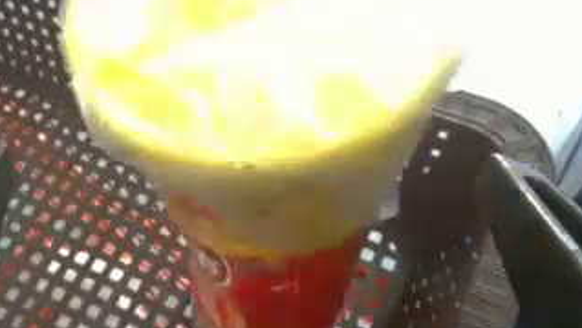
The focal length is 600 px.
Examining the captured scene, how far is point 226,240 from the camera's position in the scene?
11.9 centimetres

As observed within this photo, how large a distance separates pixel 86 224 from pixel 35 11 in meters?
0.121

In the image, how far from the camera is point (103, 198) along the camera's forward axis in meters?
0.335

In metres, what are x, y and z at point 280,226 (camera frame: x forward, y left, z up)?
(0.111, 0.002, -0.012)

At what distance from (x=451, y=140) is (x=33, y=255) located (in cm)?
22.3

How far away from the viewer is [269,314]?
0.506 ft

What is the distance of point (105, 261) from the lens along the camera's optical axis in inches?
12.44

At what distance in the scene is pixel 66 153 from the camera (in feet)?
1.147

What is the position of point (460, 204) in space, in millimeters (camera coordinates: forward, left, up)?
(289, -77, -19)

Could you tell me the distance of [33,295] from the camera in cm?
30.3

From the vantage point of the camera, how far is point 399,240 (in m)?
0.324

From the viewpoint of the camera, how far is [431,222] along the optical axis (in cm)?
30.6

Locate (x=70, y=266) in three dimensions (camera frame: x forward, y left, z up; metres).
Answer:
(0.313, 0.120, -0.056)

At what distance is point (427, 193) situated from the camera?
30.0cm

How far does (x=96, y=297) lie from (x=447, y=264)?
175 mm
